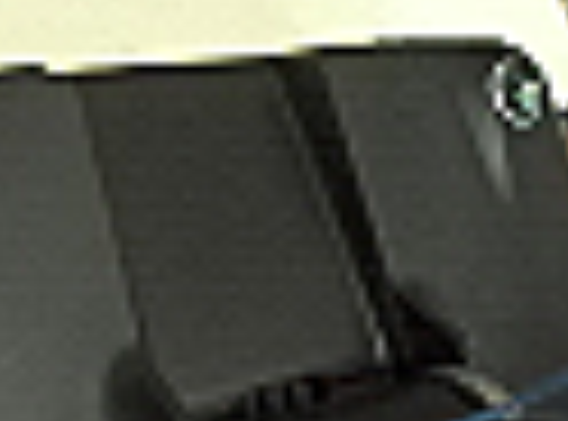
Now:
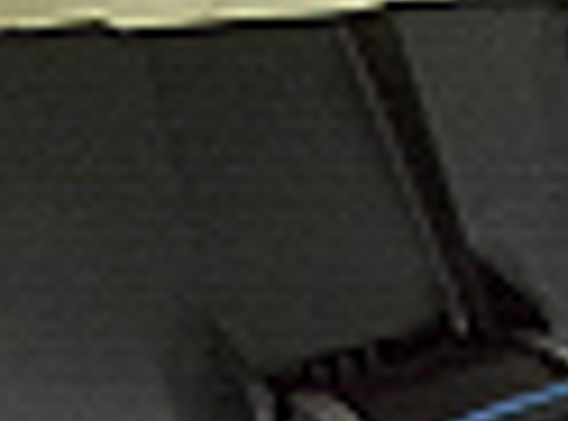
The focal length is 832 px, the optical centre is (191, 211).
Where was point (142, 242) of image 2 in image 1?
[76, 283]
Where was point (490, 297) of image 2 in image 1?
[410, 332]
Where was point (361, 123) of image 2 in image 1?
[290, 166]
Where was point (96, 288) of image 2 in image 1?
[31, 329]
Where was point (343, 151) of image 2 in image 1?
[272, 193]
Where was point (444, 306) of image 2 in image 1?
[369, 342]
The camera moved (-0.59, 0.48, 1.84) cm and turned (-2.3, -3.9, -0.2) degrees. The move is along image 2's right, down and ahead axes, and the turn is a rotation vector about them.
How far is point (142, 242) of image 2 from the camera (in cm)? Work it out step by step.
In image 1: (76, 283)
Lens distortion: small
Without the rotation = (76, 283) rotated by (2.3, 3.9, 0.2) degrees = (133, 249)
Parallax in x = 133 − 142 = -9 px, too small to triangulate
Depth ≈ 46.6 cm
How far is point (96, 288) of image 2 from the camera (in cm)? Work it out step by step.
In image 1: (31, 329)
Lens distortion: small
Without the rotation = (31, 329) rotated by (2.3, 3.9, 0.2) degrees = (89, 294)
Parallax in x = 89 − 96 = -7 px, too small to triangulate
Depth ≈ 45.3 cm
